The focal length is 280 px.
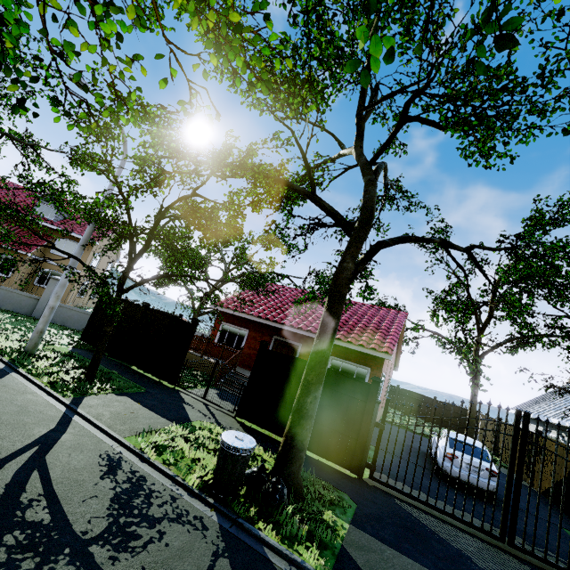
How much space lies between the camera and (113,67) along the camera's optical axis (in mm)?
4102

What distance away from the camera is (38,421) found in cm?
554

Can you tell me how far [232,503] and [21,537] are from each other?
9.42 ft

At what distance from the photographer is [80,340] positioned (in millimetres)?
13266

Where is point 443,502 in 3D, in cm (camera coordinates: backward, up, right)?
(-768, -587, 426)

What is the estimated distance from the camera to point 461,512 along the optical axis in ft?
24.4

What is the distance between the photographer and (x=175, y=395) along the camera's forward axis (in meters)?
9.72

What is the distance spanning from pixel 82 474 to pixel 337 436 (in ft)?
19.8

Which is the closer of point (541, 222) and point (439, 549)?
point (439, 549)

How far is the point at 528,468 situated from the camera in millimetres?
13852

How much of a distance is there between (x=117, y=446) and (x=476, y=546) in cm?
770

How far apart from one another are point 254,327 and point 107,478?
12.0 m

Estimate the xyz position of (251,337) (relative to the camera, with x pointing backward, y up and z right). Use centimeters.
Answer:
(-1634, -304, -192)

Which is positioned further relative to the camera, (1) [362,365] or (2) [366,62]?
(1) [362,365]

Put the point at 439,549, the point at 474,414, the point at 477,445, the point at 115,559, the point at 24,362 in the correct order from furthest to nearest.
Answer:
1. the point at 474,414
2. the point at 477,445
3. the point at 24,362
4. the point at 439,549
5. the point at 115,559

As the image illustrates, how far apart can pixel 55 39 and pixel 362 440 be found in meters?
9.52

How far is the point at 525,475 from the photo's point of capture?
14.1 meters

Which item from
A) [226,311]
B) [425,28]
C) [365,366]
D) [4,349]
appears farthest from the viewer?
[226,311]

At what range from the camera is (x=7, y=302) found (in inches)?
617

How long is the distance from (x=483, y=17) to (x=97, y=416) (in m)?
8.76

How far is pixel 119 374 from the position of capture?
10133mm

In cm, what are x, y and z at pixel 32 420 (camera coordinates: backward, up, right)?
(-550, -262, -487)
